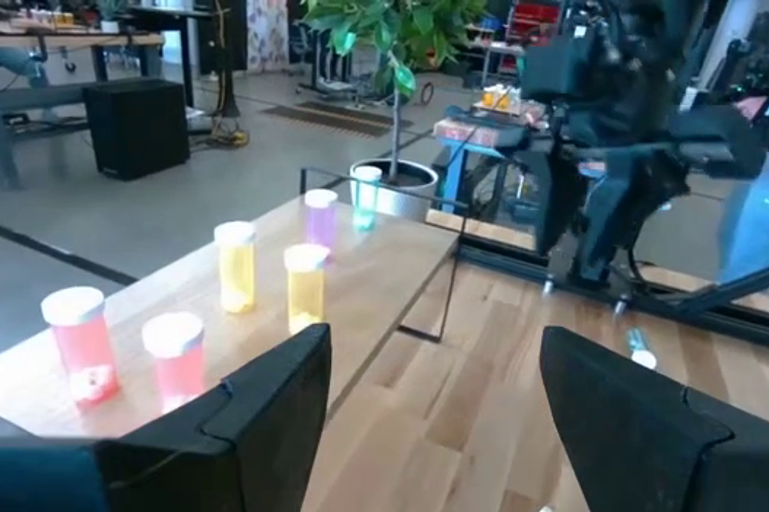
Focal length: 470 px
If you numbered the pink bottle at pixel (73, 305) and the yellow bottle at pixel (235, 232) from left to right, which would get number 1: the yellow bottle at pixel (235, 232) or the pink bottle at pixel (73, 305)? the pink bottle
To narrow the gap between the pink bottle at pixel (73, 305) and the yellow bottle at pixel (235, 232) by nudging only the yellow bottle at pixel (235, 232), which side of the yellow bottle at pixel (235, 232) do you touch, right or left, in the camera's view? right
